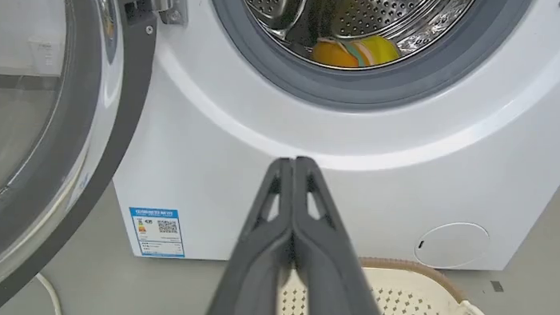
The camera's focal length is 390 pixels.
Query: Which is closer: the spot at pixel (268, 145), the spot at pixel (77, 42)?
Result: spot at pixel (77, 42)
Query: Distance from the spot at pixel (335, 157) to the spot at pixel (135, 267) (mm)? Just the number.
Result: 390
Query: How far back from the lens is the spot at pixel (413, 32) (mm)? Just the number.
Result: 717
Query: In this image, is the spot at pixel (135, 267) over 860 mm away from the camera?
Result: No.
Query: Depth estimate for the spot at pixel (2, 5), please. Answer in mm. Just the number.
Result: 280
